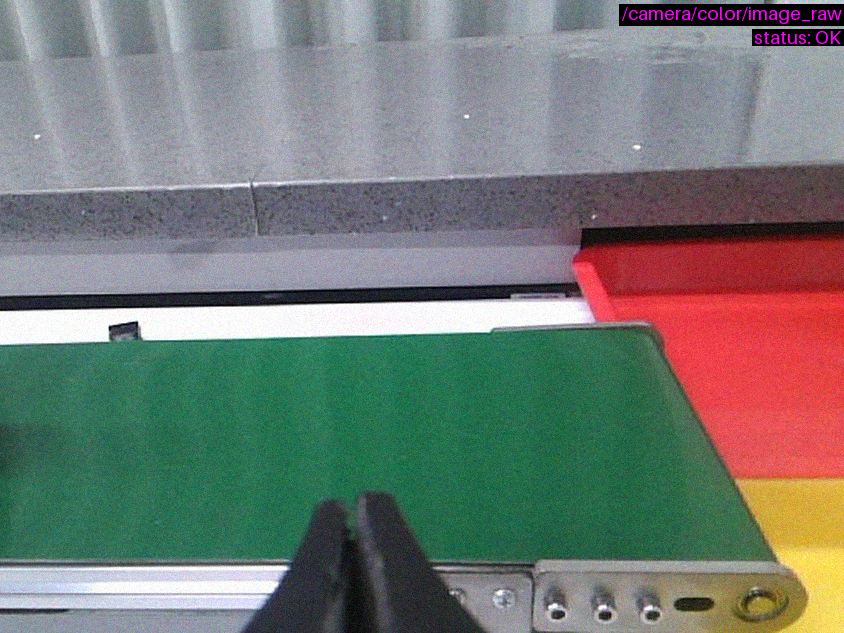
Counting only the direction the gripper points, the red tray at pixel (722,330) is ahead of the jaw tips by 36.0 centimetres.
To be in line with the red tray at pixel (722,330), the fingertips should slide 23.1 centimetres right.
